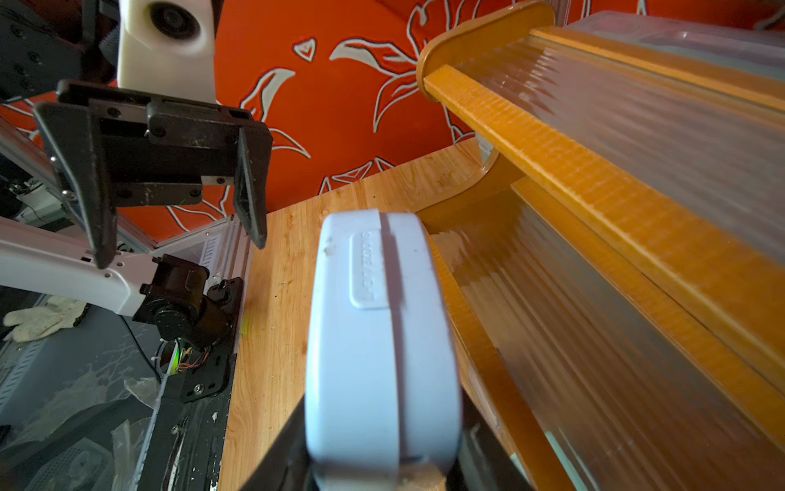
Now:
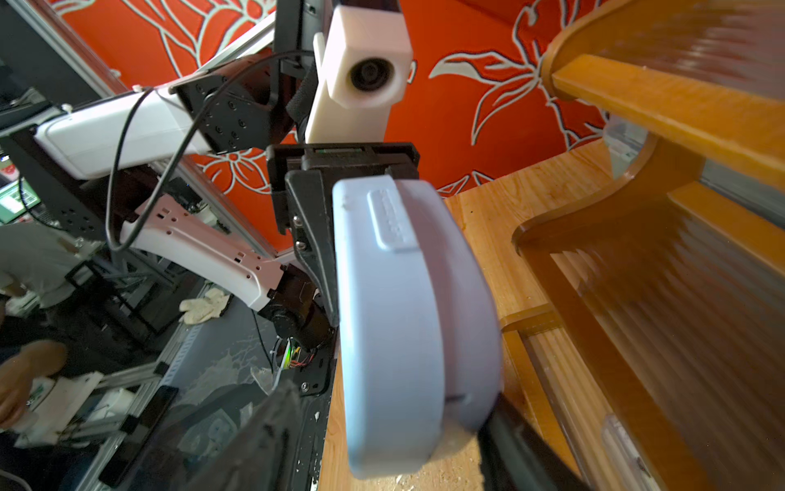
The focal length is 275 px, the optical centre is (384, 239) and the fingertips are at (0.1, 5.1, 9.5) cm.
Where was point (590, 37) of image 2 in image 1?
[451, 50]
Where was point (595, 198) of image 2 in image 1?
[464, 186]
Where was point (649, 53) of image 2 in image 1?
[488, 73]
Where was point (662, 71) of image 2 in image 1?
[491, 90]
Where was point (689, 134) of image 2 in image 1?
[500, 142]
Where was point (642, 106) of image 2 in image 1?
[477, 117]
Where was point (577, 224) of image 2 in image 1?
[450, 208]
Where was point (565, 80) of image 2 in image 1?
[431, 85]
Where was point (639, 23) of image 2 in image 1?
[485, 46]
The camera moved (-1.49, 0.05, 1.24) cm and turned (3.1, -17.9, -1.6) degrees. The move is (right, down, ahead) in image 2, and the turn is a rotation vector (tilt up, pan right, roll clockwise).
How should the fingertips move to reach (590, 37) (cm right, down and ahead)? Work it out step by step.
Same point in image 1: (451, 50)
Lens distortion: small
With the camera's turn undone = (451, 50) rotated by (-3.1, 17.9, 1.6) degrees = (554, 50)
Parallax in x = 554 - 590 = -36 px
Pixels from centre = 554 - 384 = 170 px
Depth = (focal length * move right - pixels from centre * move ahead) / parallax = (275 * (-1.49) - 170 * 1.24) / (-36) = (-409.75 - 210.8) / (-36) = -620.55 / (-36) = 17.2 cm
Right of the camera ≈ 13.0 cm
Down from the camera ≈ -11.8 cm
Offset = (right, down, depth) - fingertips = (13.0, -11.8, 17.2) - (0.1, 5.1, 9.5) = (12.9, -16.9, 7.7) cm
If I closed now, would that point be between the fingertips? no
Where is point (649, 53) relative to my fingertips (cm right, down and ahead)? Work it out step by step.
Same point in image 1: (488, 73)
Lens distortion: small
With the camera's turn undone = (488, 73) rotated by (-3.1, 17.9, 1.6) degrees = (603, 68)
Parallax in x = 603 - 649 = -46 px
Pixels from centre = 603 - 384 = 219 px
Depth = (focal length * move right - pixels from centre * move ahead) / parallax = (275 * (-1.49) - 219 * 1.24) / (-46) = (-409.75 - 271.56) / (-46) = -681.31 / (-46) = 14.8 cm
Right of the camera ≈ 14.3 cm
Down from the camera ≈ -9.4 cm
Offset = (right, down, depth) - fingertips = (14.3, -9.4, 14.8) - (0.1, 5.1, 9.5) = (14.2, -14.5, 5.3) cm
If I closed now, would that point be between the fingertips? no
